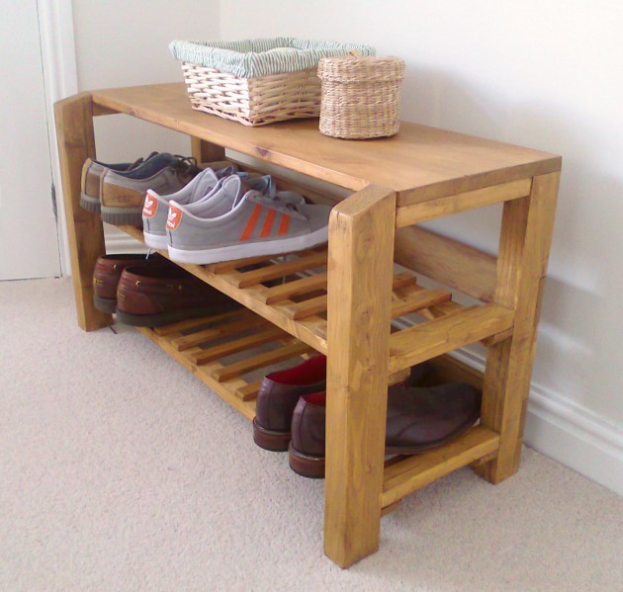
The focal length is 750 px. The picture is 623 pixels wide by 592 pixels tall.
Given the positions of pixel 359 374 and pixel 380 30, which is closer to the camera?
pixel 359 374

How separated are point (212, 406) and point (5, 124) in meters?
1.03

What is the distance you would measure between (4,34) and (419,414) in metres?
1.47

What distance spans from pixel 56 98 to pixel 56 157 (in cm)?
16

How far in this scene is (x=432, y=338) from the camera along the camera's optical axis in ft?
3.84

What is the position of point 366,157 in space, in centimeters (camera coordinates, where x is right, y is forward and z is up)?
(9, 117, 22)

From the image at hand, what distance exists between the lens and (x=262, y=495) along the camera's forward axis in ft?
4.39

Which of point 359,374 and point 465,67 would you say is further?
point 465,67

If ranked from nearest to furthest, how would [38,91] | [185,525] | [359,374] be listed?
[359,374], [185,525], [38,91]

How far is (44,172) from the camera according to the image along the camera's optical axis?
211 centimetres

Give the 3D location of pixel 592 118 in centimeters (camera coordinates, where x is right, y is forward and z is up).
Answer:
(47, 125, 30)

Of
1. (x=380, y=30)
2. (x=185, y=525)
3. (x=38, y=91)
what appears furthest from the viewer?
(x=38, y=91)

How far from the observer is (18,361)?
1.77 m

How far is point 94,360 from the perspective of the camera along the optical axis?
1786 mm

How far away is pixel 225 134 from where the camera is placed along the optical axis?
1.31 m

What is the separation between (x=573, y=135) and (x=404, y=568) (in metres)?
0.77

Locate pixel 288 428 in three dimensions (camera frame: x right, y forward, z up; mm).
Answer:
(-41, 1328, -234)

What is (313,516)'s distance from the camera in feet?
4.23

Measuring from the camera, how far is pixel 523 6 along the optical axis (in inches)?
51.1

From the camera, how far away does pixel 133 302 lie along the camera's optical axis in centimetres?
167

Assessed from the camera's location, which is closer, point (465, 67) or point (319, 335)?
point (319, 335)

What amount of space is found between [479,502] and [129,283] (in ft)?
2.86

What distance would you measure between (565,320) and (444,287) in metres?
0.29
